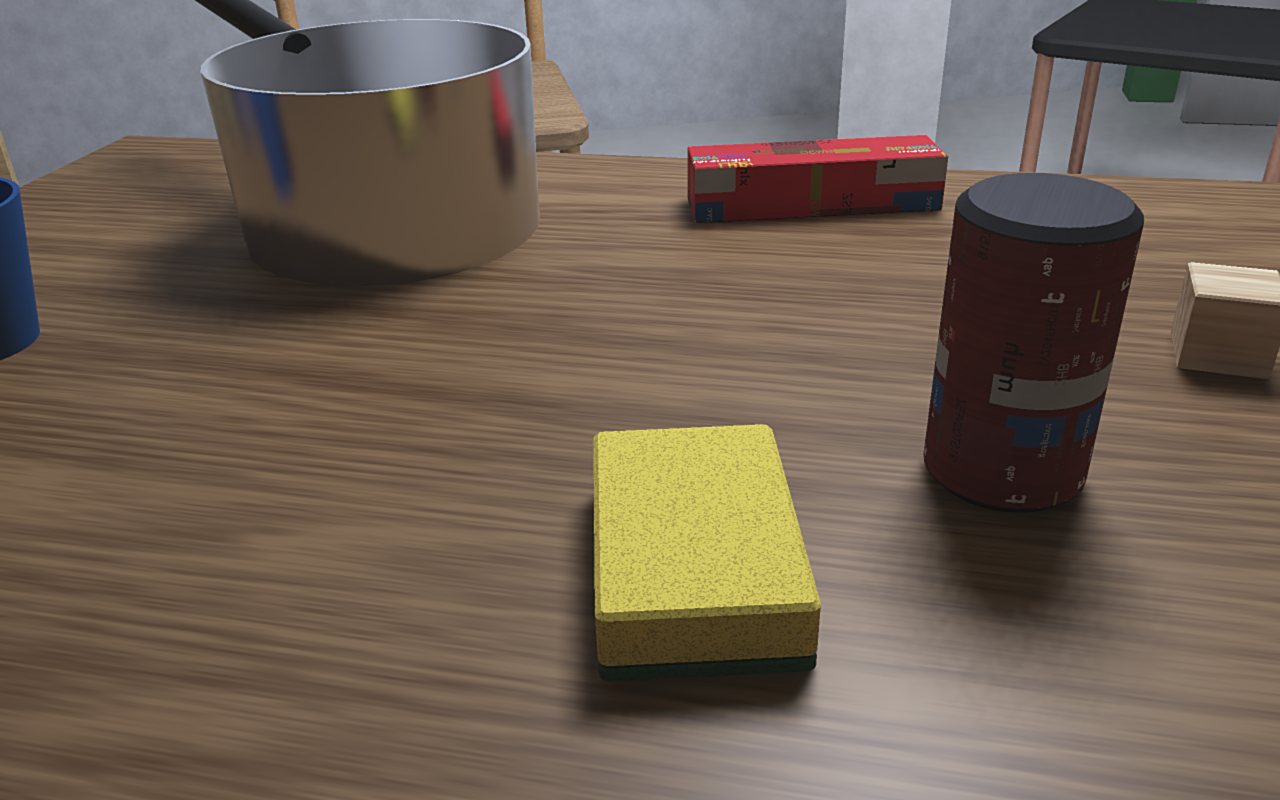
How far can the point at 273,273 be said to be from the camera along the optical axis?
66.2 centimetres

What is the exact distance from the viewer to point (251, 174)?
2.055ft

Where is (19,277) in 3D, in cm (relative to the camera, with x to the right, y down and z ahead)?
(-32.8, -6.5, 56.7)

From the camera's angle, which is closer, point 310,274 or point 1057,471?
point 1057,471

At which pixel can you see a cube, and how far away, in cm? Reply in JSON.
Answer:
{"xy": [1228, 321], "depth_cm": 50.8}

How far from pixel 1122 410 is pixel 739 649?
0.826ft

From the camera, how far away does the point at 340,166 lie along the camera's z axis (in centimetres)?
60.3

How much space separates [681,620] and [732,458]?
9.1 centimetres

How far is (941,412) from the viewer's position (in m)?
0.432

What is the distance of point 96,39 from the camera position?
2628mm

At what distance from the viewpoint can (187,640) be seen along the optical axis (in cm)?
38.2

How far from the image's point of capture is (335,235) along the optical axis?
2.052 ft

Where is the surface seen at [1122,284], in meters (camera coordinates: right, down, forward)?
(0.174, -0.042, 0.386)

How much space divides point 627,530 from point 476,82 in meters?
0.336

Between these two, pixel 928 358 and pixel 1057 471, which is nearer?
pixel 1057 471

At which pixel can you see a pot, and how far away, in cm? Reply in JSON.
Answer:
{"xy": [375, 149], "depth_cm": 59.9}

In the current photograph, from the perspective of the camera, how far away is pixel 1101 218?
0.377m

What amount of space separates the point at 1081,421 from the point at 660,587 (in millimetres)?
180

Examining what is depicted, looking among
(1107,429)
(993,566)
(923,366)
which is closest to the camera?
(993,566)
